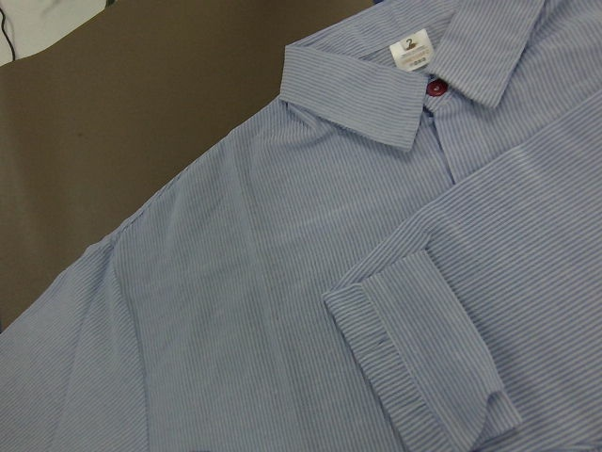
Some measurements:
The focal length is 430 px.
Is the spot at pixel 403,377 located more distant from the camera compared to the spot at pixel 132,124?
no
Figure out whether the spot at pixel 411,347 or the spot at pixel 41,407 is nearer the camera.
spot at pixel 411,347
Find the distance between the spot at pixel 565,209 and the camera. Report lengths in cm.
23.8
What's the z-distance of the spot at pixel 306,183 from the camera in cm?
30.1
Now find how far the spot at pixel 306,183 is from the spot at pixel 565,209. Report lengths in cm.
15.7
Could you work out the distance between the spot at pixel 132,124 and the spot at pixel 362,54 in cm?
20.1
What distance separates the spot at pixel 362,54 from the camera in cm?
30.7
